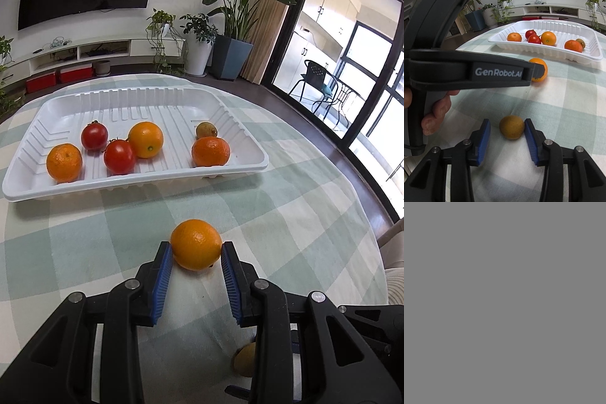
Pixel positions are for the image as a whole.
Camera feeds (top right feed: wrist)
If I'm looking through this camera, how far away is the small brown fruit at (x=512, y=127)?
roughly 106 millimetres
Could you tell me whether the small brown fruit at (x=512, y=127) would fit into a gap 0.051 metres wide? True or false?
true
